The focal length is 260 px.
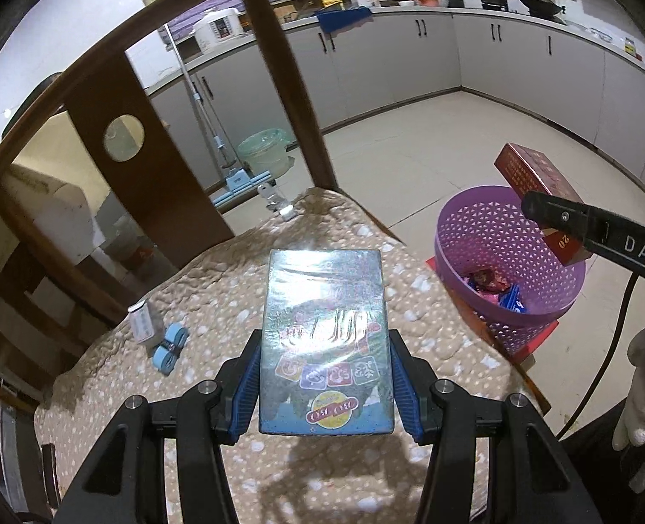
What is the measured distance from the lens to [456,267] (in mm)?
411

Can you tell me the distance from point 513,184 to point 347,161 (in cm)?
117.9

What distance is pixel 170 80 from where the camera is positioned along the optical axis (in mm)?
893

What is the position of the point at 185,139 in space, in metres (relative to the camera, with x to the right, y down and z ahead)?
(-0.723, -0.651, 1.144)

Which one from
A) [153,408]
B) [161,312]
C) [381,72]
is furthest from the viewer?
[381,72]

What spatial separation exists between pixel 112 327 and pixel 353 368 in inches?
15.14

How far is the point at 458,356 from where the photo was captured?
178 mm

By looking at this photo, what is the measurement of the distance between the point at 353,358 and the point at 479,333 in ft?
0.495

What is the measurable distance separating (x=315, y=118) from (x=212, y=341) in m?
0.275

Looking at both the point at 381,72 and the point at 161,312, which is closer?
the point at 161,312

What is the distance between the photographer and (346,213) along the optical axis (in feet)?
1.021

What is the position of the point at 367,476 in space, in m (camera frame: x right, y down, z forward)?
(0.032, 0.155, 0.141)

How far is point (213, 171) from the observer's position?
1336 mm

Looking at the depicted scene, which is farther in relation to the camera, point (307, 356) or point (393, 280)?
point (393, 280)

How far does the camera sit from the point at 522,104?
1.186 m

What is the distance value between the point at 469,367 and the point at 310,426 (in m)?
0.145

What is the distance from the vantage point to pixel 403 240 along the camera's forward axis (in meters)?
0.834

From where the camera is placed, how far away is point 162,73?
1.158m

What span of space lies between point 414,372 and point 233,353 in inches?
8.34

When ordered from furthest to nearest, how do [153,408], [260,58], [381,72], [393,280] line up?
[381,72] → [260,58] → [393,280] → [153,408]

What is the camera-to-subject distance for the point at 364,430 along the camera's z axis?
8.5 centimetres

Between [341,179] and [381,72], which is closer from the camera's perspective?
[341,179]

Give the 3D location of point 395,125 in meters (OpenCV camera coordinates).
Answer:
(0.436, -0.827, 1.382)
